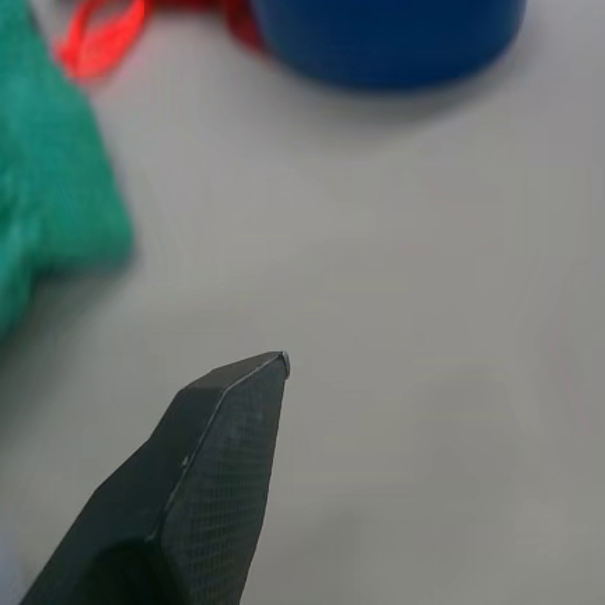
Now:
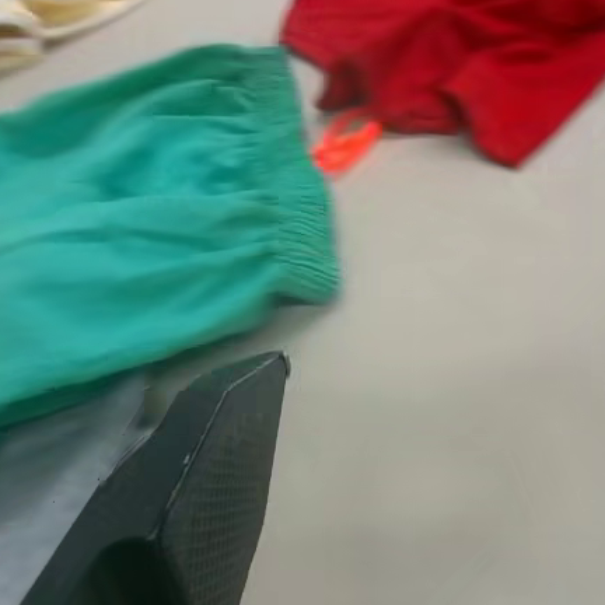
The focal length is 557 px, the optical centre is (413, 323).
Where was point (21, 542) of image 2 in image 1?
out of view
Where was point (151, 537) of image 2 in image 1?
on the gripper
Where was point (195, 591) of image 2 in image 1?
on the gripper
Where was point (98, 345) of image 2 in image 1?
out of view
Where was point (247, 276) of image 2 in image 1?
out of view
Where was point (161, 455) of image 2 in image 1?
on the gripper
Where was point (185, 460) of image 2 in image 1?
on the gripper
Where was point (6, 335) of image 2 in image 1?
out of view
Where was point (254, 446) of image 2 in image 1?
on the gripper
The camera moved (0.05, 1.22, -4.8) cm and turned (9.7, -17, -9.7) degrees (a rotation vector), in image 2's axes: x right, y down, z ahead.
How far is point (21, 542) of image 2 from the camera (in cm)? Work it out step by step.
Same point in image 1: out of view, so can't triangulate
Depth by eye ≈ 18.8 cm
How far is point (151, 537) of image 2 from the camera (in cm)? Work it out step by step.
Same point in image 1: it moves with the camera, so can't triangulate
Depth by eye ≈ 5.5 cm
